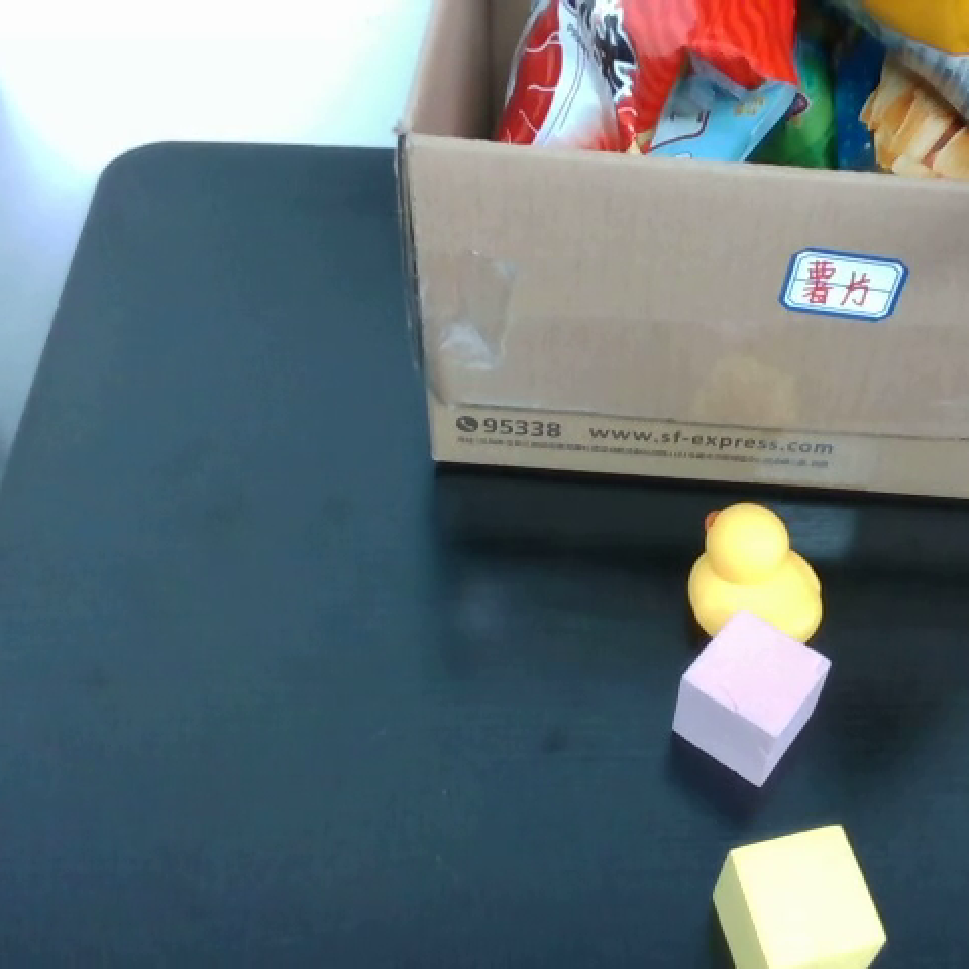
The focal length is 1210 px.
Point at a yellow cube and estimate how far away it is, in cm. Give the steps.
Pixel: (800, 901)
Opposite edges: (719, 926), (869, 891)
Span in pixels = sqrt((869 - 719)^2 + (926 - 891)^2) = 154 px
Real span ≈ 4.8 cm
Distance = focal length * real span / span in pixels = 1210 * 4.8 / 154 = 37.7 cm
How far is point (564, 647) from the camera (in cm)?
44.9
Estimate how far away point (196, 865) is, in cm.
38.6
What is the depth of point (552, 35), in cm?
44.9
